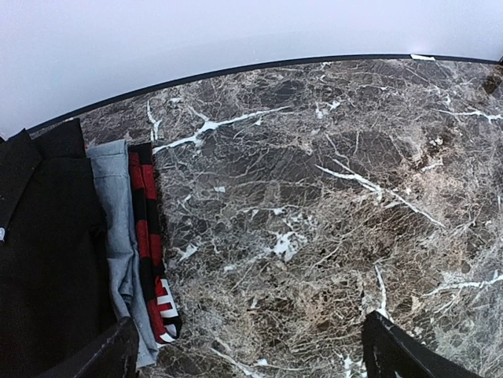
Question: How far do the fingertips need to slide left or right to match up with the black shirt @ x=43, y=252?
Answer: 17.0 cm to the left

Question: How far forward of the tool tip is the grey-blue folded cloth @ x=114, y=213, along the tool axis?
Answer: Approx. 13.5 cm

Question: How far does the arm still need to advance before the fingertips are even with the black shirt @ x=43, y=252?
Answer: Approx. 7.7 cm

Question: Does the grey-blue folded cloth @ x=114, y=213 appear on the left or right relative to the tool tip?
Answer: Left

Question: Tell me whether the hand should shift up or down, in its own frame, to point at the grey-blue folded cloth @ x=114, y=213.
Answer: Down

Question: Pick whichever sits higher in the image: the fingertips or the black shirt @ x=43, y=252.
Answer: The black shirt @ x=43, y=252

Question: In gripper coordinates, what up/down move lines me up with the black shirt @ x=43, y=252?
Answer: 3.2 cm down

